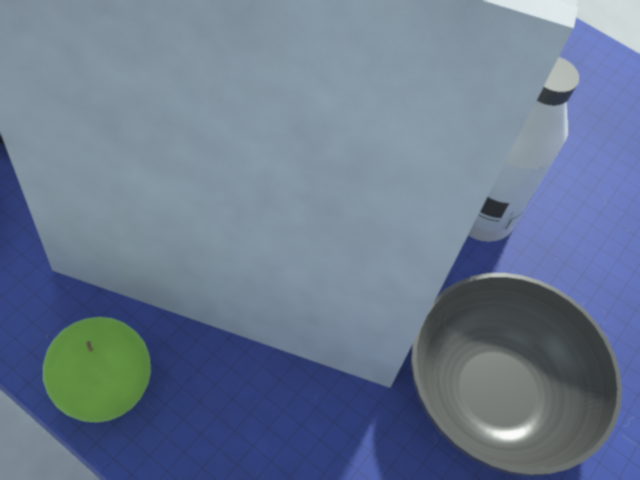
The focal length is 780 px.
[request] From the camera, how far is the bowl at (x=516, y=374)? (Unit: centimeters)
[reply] Roughly 54.1 centimetres.
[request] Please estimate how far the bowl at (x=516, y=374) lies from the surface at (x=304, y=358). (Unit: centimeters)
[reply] It's about 14.8 centimetres.
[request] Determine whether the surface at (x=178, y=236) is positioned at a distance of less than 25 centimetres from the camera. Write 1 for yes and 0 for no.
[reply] 0
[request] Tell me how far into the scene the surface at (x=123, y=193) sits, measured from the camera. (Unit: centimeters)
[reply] Its depth is about 43.1 centimetres.
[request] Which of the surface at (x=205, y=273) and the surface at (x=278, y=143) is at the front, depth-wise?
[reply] That would be the surface at (x=278, y=143).
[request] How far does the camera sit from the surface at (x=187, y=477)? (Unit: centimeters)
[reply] I'd estimate 48.5 centimetres.
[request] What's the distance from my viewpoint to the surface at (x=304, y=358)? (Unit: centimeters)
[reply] The camera is 53.5 centimetres from the surface at (x=304, y=358).
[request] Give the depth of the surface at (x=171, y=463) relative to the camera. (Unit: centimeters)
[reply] That's 48.8 centimetres.
